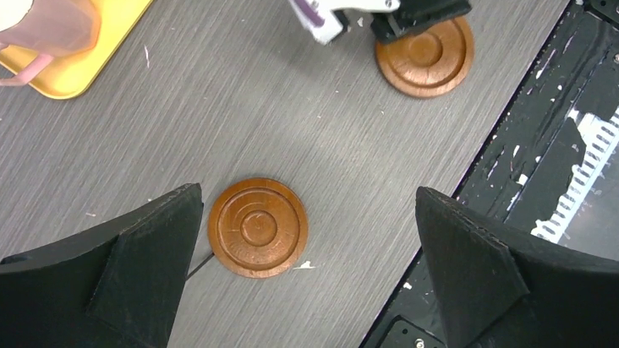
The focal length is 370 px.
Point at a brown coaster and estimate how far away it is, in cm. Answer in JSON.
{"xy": [257, 217], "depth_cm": 40.2}
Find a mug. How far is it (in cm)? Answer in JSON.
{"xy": [23, 8], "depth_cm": 29.3}
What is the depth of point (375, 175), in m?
0.41
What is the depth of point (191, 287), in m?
0.41
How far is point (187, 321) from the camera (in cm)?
40.8
